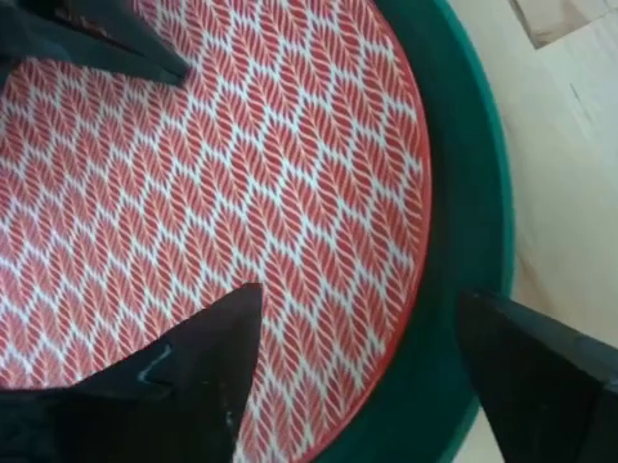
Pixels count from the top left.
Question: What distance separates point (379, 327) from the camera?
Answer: 138 millimetres

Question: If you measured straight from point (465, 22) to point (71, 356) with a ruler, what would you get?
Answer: 204 millimetres

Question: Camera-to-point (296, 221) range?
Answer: 152 millimetres

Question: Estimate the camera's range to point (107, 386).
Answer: 59 millimetres

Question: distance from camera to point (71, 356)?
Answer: 185 millimetres

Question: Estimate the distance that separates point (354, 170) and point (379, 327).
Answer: 53 millimetres

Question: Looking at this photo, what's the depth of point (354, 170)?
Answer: 144 millimetres

